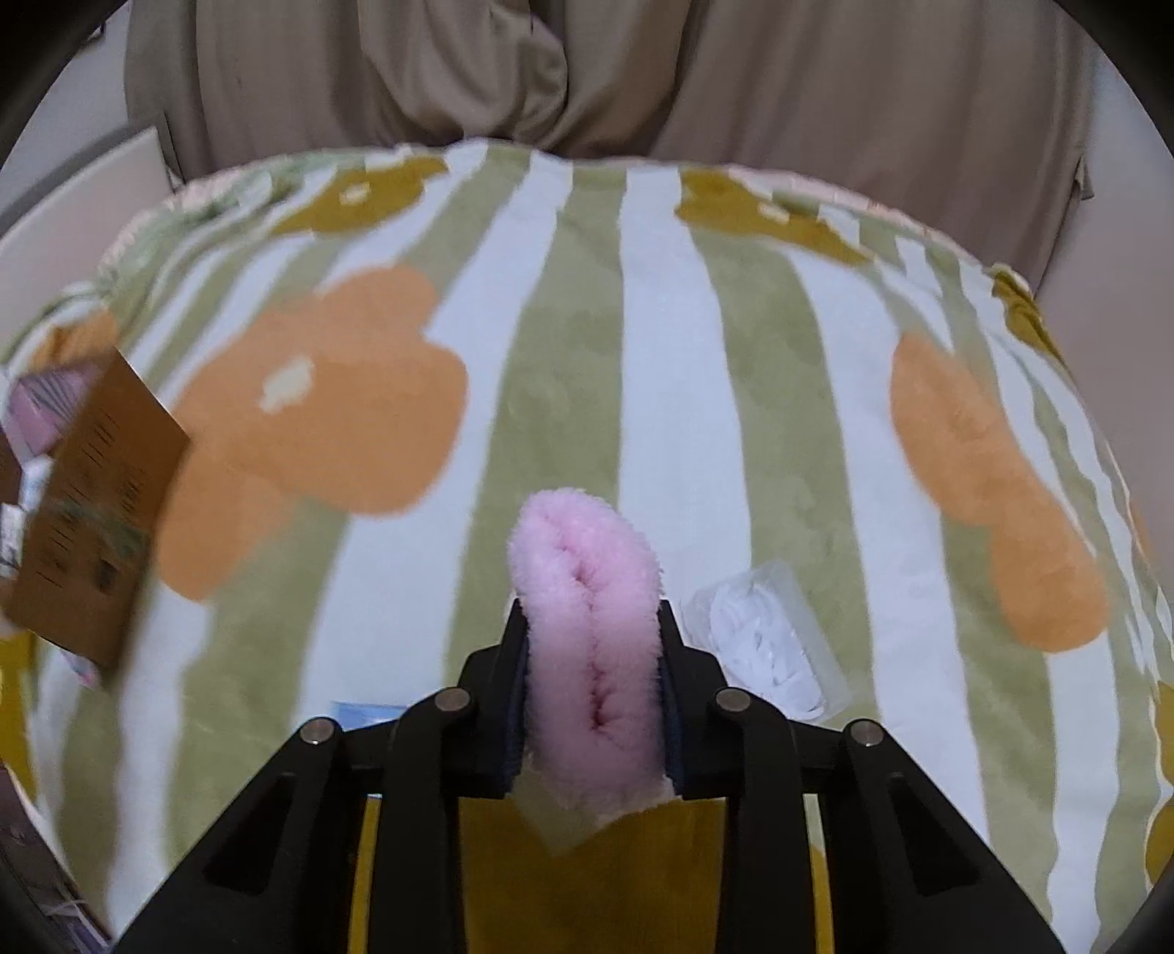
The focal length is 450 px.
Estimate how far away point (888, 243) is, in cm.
47.0
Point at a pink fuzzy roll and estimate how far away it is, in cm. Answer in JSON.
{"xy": [585, 574], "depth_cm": 10.5}
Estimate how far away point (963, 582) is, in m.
0.20
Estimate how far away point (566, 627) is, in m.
0.10
